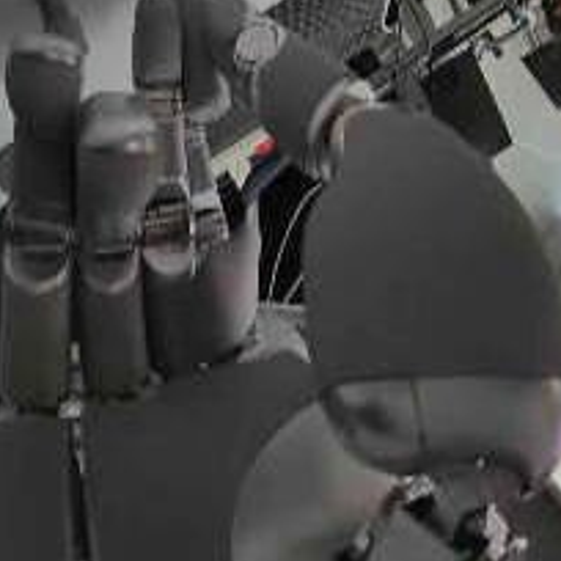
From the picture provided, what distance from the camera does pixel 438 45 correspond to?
1031mm

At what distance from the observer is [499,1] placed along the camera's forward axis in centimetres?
92.6

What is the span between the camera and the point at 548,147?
2998 millimetres

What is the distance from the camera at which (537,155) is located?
309.9 centimetres

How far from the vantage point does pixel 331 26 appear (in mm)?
321

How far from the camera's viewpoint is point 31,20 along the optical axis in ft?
0.290

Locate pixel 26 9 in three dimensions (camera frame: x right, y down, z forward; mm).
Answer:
(-80, -61, 83)

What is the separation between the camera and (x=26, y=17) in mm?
86

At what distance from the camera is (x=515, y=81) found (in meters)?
2.841

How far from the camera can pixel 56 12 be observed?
0.080 meters
